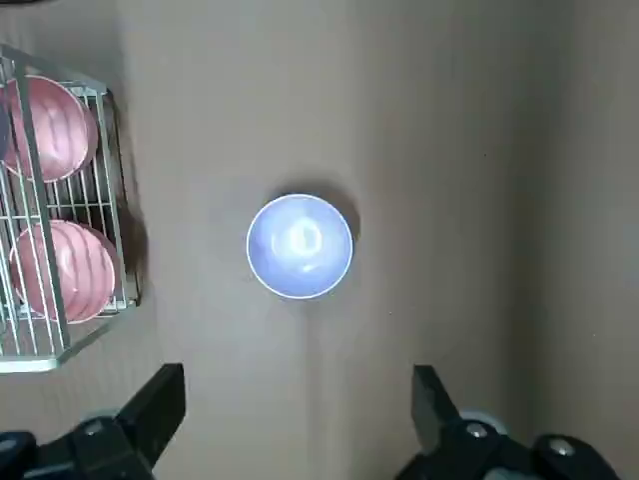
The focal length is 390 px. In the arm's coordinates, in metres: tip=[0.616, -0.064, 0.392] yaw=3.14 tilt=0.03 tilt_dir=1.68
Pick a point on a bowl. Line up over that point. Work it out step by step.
Bowl: pixel (298, 239)
Where the gripper would land: (318, 237)
Offset right in the image ~ -0.029 m
Offset up in the image ~ -0.002 m
Image right, in the arm's axes = (cos(yaw), sin(yaw)) = (cos(3.14), sin(3.14)) = (-1.000, 0.002)
Image up, in the arm's axes = (-sin(yaw), cos(yaw)) = (-0.002, -1.000)
Move = offset right * image right + offset up * image up = -0.029 * (-1.000, 0.002) + (-0.002) * (-0.002, -1.000) = (0.029, 0.002) m
New position = tip + move = (0.616, -0.064) + (0.029, 0.002) = (0.645, -0.062) m
Length of the move = sqrt(0.029**2 + 0.002**2) = 0.029 m
Lined up before the move (within 0.02 m)? 0.029 >= 0.02, so no
